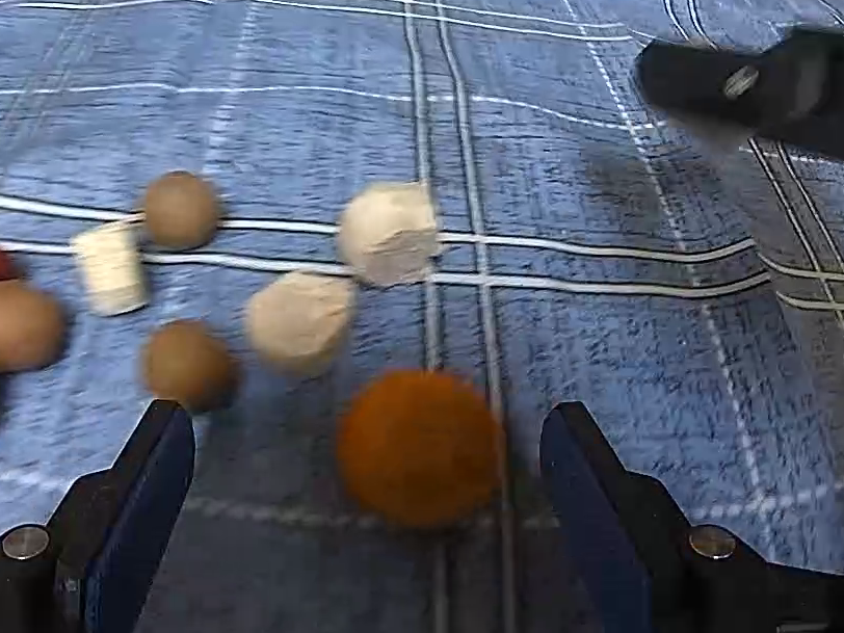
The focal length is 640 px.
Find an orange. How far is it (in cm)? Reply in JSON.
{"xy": [421, 449], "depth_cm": 12.0}
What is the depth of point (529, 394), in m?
0.157
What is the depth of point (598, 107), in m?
0.249
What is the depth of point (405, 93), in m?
0.239
